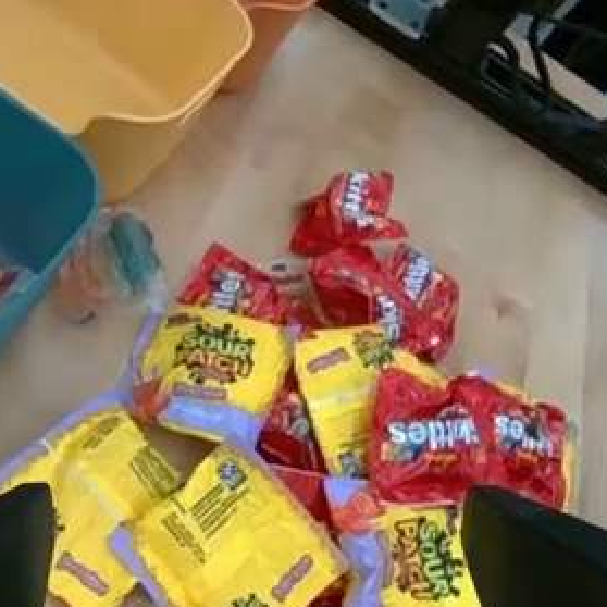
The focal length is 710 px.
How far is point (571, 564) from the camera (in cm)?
8.3
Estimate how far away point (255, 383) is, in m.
0.335
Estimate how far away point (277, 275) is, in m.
0.411
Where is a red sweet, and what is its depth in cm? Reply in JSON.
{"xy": [344, 212], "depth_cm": 43.8}
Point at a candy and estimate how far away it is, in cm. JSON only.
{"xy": [229, 551], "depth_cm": 30.2}
